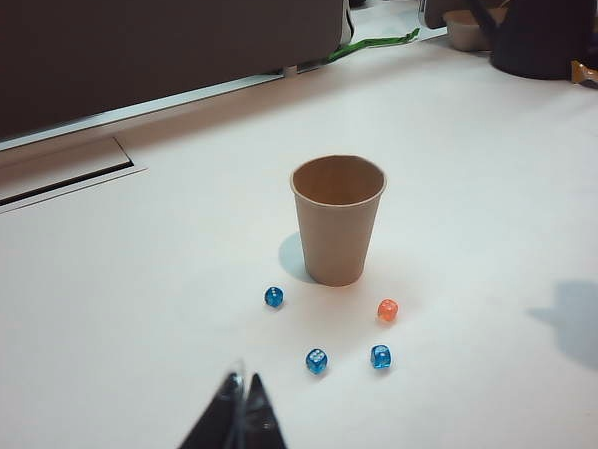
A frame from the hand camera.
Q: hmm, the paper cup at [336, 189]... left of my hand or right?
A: Right
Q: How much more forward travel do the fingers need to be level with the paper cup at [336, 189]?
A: Around 289 millimeters
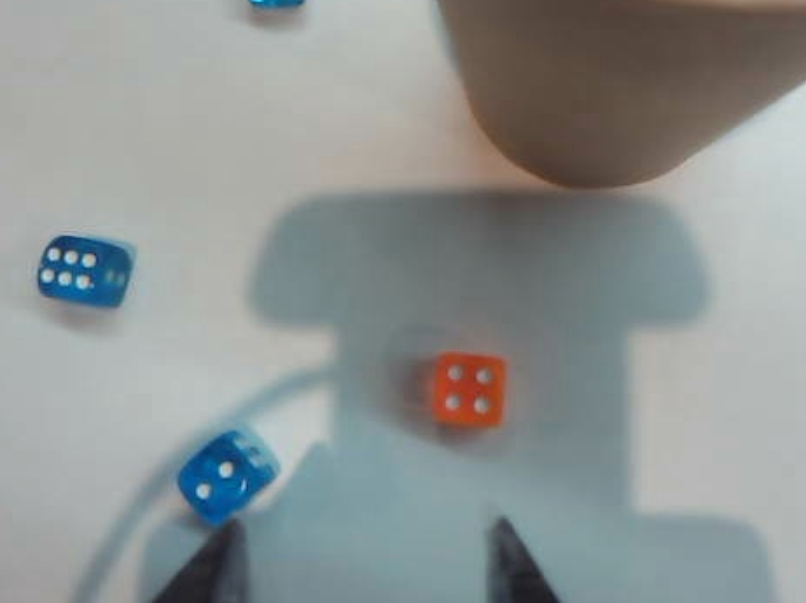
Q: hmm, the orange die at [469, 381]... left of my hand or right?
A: Right
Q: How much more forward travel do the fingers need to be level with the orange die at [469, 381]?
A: Around 37 millimeters
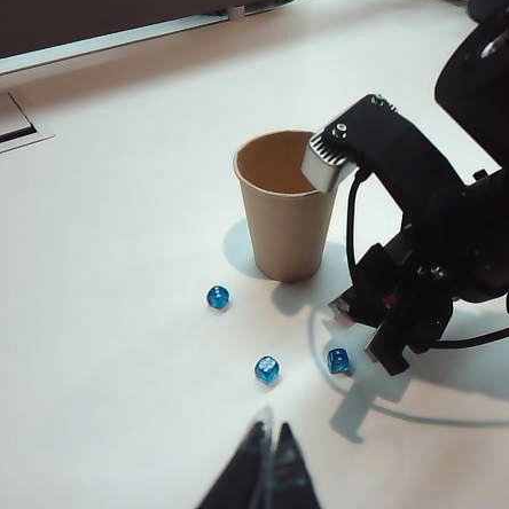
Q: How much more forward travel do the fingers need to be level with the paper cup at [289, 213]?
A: Around 231 millimeters
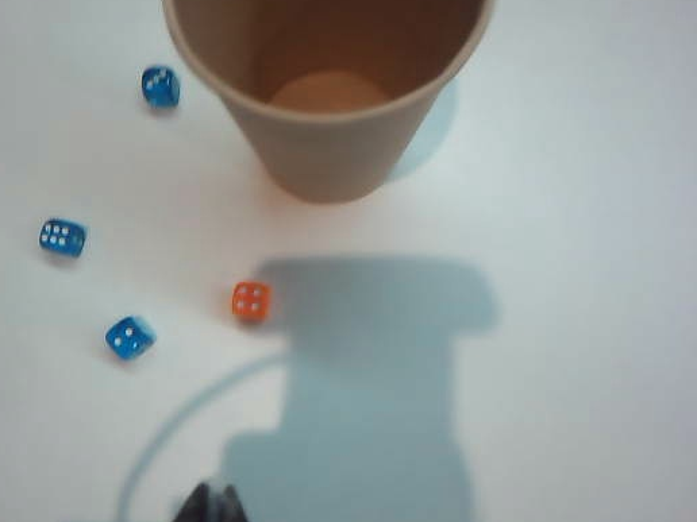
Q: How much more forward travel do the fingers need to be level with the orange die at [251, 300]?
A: Around 104 millimeters
